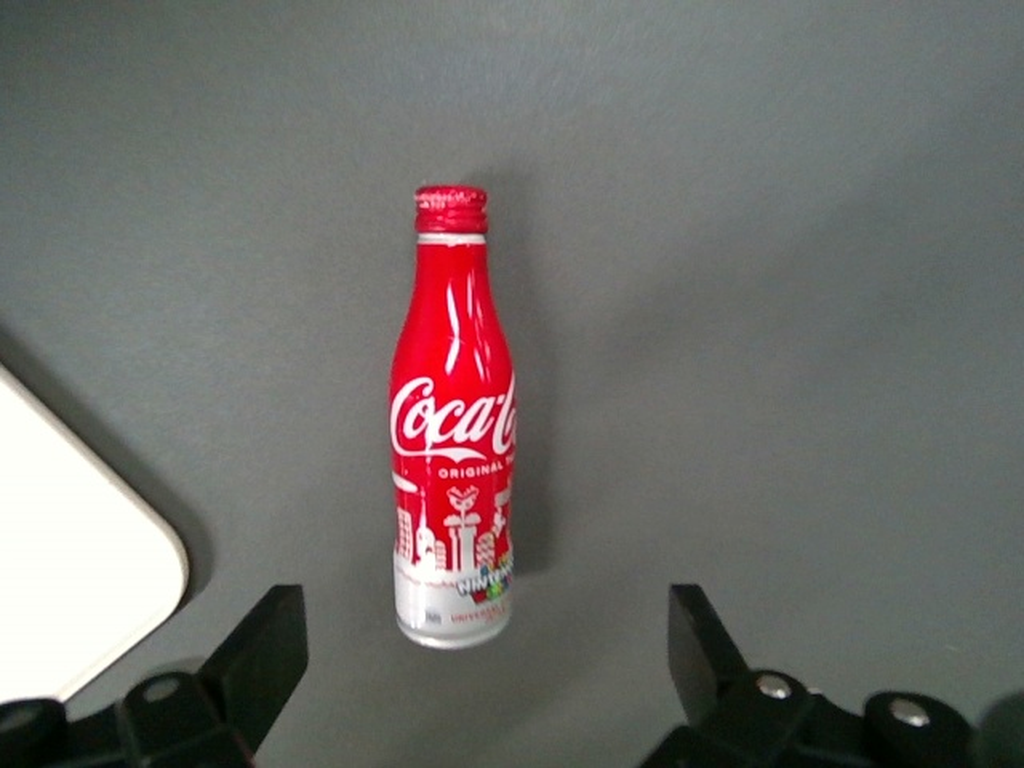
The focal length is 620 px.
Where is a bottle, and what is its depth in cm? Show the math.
Location: (453, 380)
Endpoints: (452, 186), (452, 647)
Size in the image = 647 - 186 = 461 px
Actual size: about 18.4 cm
Distance from the camera = focal length * actual size / size in the image = 620 * 18.4 / 461 = 24.7 cm
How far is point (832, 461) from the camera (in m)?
0.295
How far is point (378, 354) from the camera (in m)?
0.278
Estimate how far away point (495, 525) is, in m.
0.253
